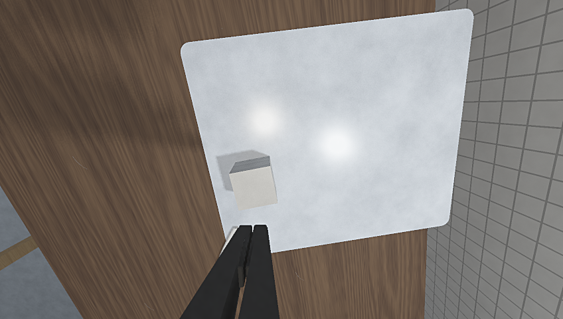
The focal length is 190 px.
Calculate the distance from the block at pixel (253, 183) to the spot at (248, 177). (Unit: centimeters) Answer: Close to 0.8 cm.
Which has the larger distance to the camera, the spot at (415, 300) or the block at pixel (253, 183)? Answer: The spot at (415, 300) is deeper.
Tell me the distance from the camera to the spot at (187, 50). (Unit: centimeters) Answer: Around 20.3 cm.
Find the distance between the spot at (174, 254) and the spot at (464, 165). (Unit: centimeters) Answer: Looks like 68.4 cm.
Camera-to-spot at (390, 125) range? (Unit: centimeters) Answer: About 24.0 cm from the camera.
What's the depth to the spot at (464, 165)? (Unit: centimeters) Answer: Somewhere near 51.2 cm.
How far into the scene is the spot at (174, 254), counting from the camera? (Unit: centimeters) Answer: That's 26.7 cm.
